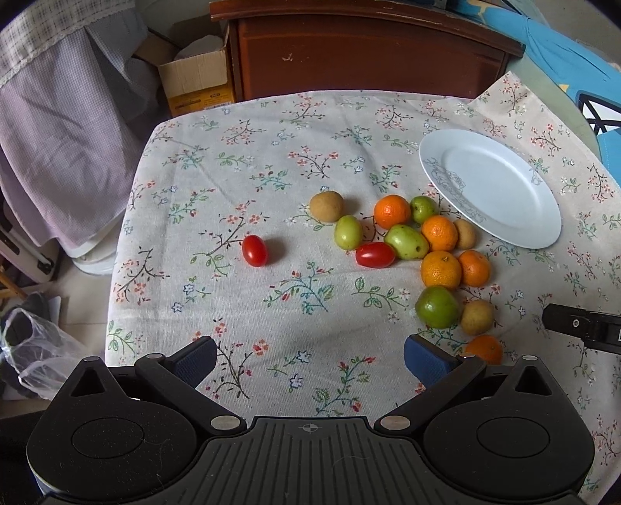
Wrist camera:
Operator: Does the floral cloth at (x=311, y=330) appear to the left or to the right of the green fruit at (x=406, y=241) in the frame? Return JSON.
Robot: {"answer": "left"}
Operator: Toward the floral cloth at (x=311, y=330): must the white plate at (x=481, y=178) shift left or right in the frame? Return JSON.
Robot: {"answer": "left"}
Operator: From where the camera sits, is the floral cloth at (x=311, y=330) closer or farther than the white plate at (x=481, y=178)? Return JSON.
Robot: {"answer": "closer"}
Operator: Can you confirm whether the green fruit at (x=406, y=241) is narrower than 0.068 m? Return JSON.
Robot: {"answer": true}
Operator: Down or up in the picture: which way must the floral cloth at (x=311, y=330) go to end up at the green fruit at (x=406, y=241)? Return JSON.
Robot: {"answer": "up"}
